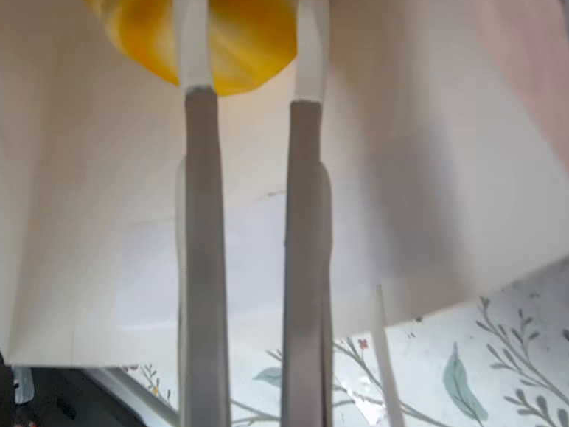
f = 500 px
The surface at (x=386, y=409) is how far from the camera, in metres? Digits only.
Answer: 0.207
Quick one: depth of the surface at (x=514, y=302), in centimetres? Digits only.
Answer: 19.3
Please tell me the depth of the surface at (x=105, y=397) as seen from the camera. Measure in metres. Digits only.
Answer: 0.255
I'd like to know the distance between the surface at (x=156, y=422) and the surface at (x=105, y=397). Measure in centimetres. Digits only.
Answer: 3.2
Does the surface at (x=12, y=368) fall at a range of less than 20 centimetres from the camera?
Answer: nope
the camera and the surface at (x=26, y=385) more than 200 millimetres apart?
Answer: yep
